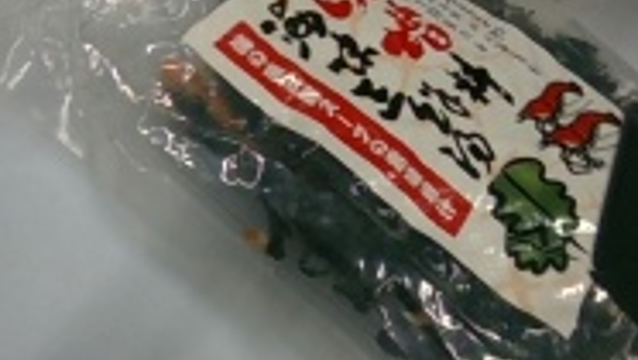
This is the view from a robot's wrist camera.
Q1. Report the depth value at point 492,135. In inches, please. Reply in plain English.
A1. The camera is separated from point 492,135 by 8.5 in.

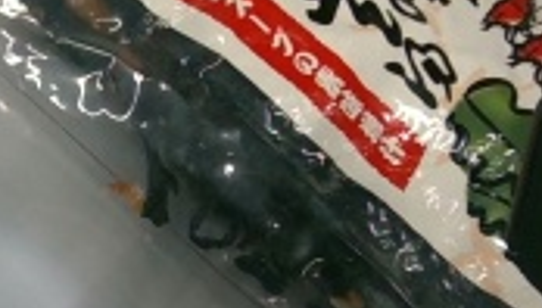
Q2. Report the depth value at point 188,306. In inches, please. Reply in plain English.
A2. The camera is separated from point 188,306 by 5.0 in.

